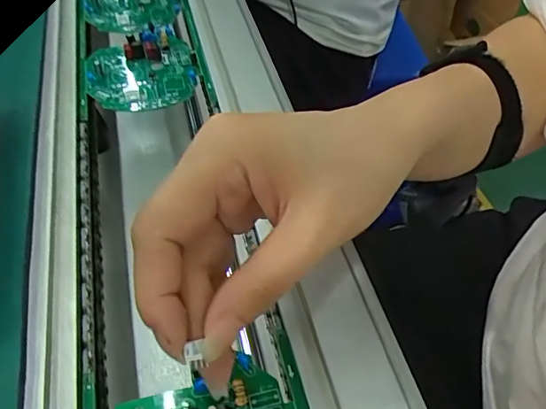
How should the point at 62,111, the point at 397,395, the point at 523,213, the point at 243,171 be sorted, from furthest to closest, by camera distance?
the point at 523,213
the point at 62,111
the point at 397,395
the point at 243,171

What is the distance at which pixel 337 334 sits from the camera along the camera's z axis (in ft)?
0.774

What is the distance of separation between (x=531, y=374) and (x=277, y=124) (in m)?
0.240

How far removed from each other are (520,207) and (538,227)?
0.032m

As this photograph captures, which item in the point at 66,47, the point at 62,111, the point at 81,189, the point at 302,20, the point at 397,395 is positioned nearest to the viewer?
the point at 397,395

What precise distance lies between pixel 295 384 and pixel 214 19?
1.986 feet

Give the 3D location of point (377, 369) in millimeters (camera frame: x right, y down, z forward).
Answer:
(47, 74, 225)

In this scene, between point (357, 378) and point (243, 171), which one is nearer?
point (243, 171)

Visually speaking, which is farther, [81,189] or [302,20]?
[302,20]

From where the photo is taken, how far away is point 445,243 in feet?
1.478

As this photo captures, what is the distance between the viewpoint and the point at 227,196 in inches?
7.01

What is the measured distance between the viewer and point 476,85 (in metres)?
0.288

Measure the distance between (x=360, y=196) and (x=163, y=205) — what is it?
3.01 inches

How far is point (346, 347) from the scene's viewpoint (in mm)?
232

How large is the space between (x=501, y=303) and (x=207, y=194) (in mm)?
299

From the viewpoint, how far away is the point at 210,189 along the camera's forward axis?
0.172 metres

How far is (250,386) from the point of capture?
226mm

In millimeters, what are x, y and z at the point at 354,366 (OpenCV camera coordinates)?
(37, 73, 226)

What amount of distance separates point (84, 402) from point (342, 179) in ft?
0.486

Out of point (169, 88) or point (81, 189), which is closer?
point (81, 189)

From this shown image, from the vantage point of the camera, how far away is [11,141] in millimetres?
330

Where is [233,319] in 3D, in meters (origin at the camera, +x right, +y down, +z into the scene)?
(-0.014, 0.041, 0.177)

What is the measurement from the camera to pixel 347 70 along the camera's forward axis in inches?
29.82
